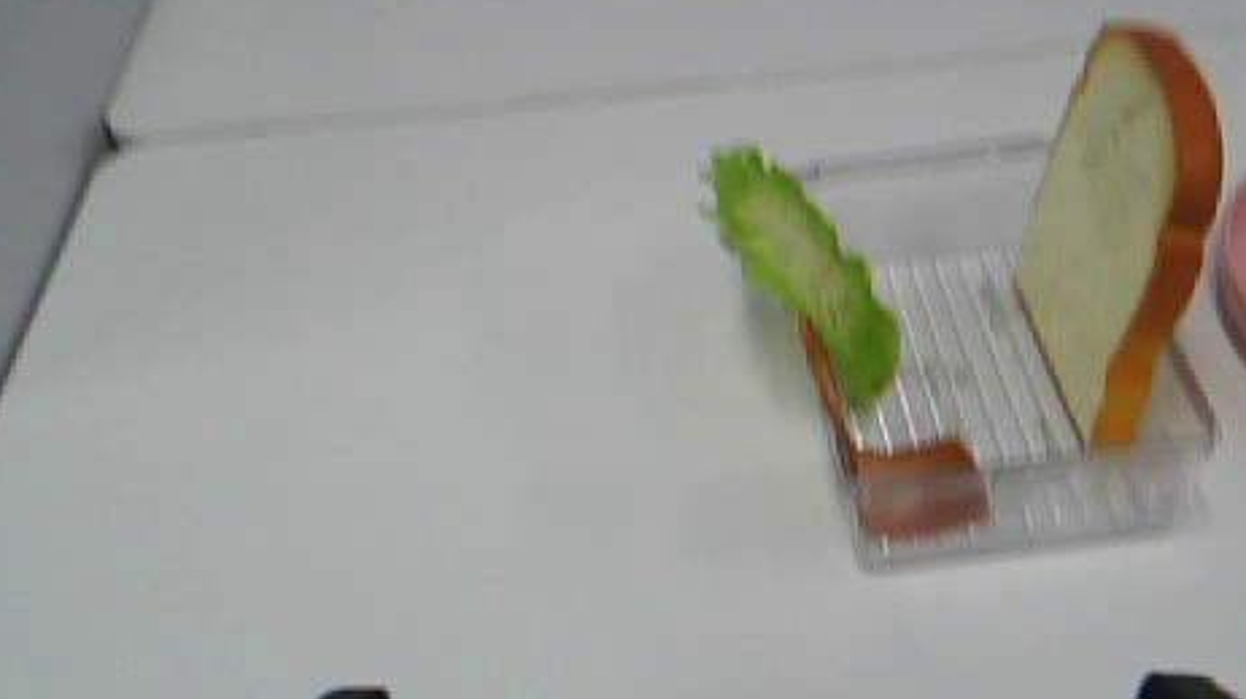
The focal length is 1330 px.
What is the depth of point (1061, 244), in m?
0.537
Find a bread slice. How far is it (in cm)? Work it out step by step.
Position in the image: (1115, 252)
Opposite edges: (1068, 412), (1174, 38)
Apparent span = √((1174 - 1068)² + (412 - 38)²) = 389 px
Actual span ≈ 14.6 cm
Distance from the camera = focal length × actual span / apparent span = 1330 × 14.6 / 389 = 49.9 cm
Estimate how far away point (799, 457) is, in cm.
52.8
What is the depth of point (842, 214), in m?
0.595
